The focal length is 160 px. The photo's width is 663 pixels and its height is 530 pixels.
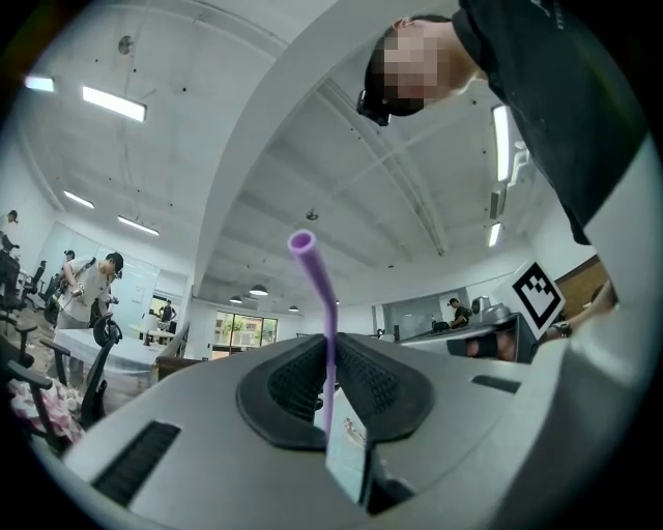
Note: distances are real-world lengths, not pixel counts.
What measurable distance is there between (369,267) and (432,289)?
242.6 cm

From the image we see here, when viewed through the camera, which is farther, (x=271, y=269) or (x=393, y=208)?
(x=271, y=269)

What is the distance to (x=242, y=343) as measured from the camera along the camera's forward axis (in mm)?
5812

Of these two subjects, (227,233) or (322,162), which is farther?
(227,233)

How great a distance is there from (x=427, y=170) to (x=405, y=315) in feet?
16.107

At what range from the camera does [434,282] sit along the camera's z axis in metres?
4.592

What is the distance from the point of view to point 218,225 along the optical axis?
4.589 feet

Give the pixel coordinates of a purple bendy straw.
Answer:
(314, 280)

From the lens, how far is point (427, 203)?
2.748 meters

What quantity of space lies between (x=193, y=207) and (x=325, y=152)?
10.370ft

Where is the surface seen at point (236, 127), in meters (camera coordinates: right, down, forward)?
(-0.514, -0.733, 0.622)

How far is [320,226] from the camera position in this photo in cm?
373.6

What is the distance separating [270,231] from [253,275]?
2.817 meters

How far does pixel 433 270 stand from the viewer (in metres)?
4.700

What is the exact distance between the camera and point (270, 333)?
620.9 cm

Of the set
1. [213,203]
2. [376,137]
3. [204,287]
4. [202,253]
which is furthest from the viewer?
[204,287]

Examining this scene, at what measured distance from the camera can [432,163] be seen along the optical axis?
79.27 inches

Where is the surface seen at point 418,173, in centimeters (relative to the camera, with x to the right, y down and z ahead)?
(142.7, -144.1, 216.7)
